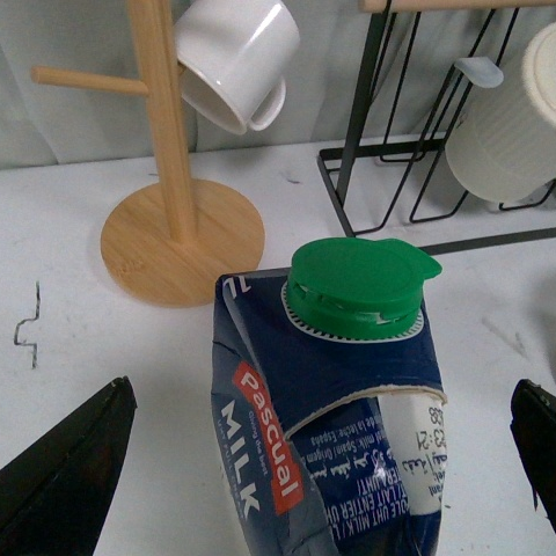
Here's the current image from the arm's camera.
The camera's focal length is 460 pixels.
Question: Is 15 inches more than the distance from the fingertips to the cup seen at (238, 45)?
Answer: Yes

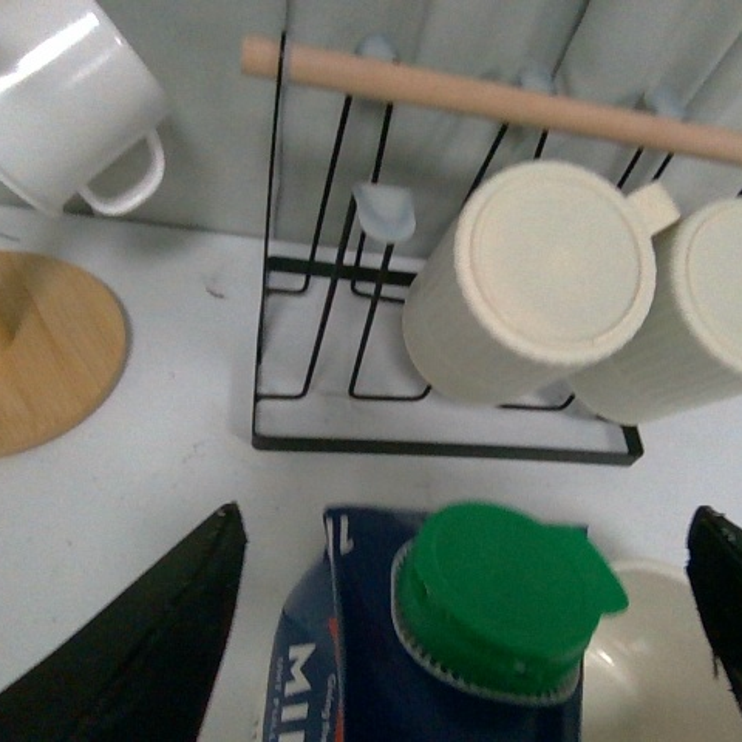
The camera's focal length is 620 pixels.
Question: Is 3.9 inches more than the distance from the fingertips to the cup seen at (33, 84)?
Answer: No

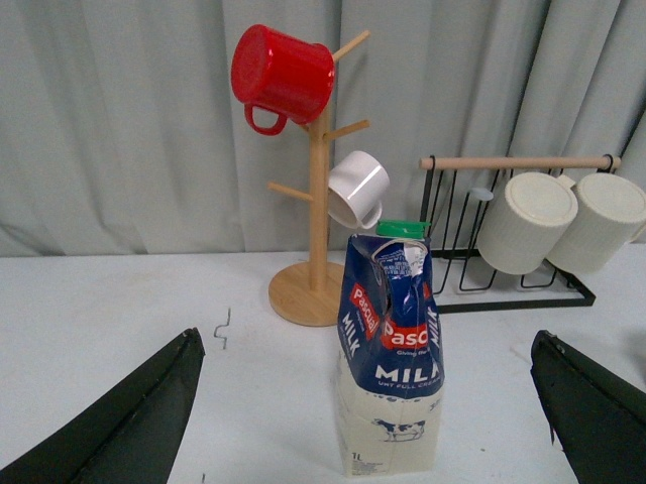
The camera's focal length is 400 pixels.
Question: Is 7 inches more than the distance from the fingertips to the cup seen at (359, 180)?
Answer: No

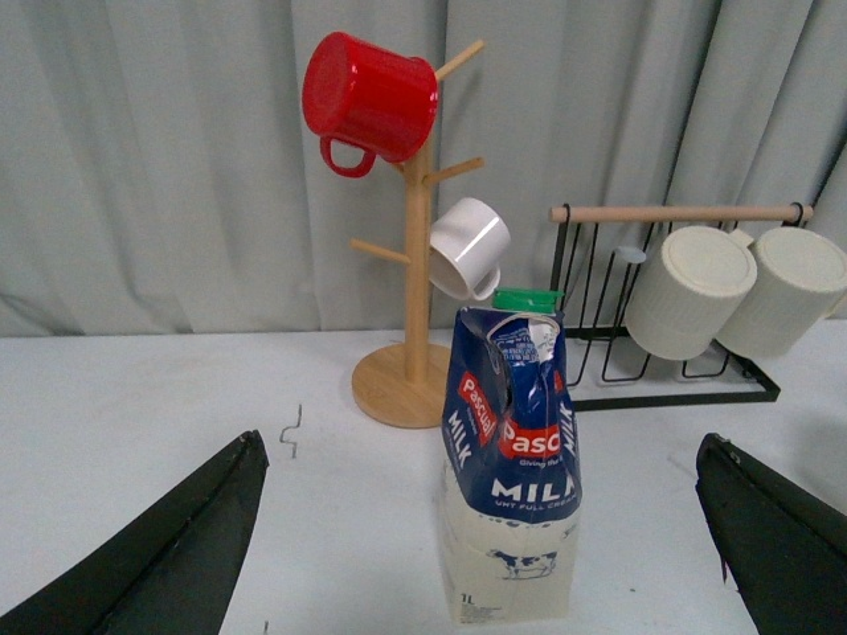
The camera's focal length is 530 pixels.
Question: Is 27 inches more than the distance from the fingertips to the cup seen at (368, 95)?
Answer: Yes

